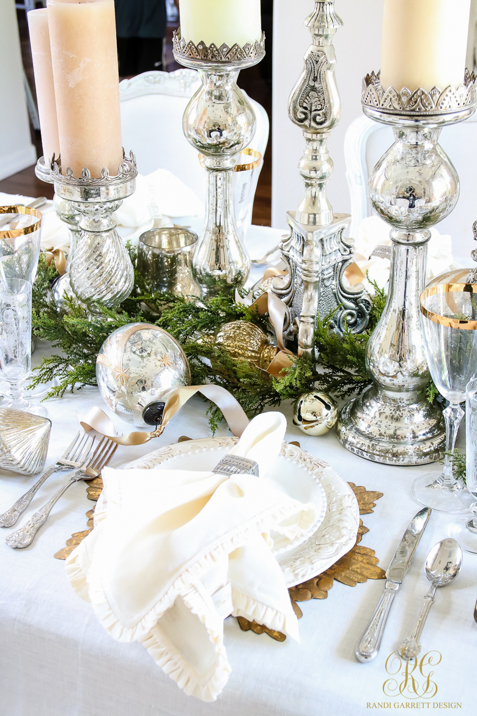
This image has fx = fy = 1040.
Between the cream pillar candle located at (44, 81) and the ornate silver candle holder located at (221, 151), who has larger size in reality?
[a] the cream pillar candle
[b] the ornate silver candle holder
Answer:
[b] the ornate silver candle holder
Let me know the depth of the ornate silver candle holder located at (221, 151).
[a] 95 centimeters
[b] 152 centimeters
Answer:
[b] 152 centimeters
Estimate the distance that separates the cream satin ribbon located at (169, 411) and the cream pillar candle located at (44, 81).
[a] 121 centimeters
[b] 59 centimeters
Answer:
[b] 59 centimeters
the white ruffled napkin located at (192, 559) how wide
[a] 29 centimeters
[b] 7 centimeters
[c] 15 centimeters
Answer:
[a] 29 centimeters
